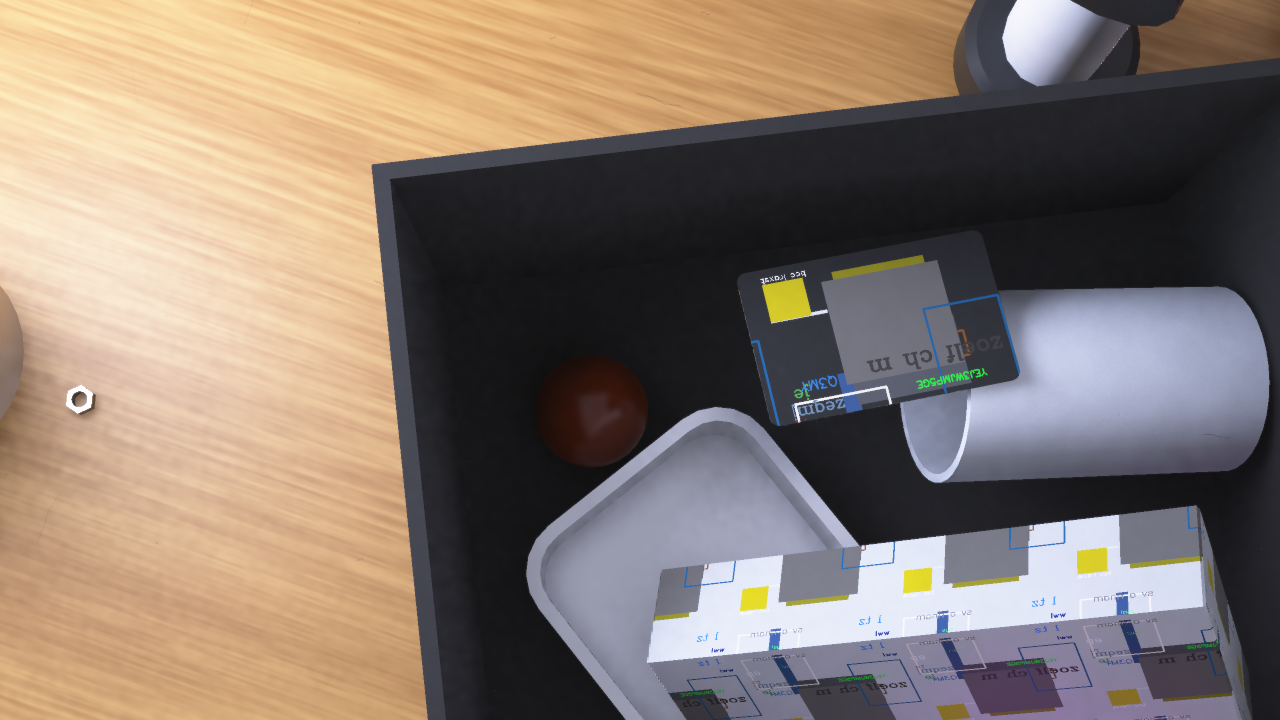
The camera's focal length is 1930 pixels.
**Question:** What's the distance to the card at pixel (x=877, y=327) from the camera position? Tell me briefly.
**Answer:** Somewhere near 645 millimeters.

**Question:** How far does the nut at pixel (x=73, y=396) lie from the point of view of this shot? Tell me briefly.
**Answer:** Roughly 755 millimeters.

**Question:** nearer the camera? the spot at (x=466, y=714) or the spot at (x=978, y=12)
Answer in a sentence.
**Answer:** The spot at (x=466, y=714) sits closer.

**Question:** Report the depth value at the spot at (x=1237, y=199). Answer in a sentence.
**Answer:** I'd estimate 685 millimeters.

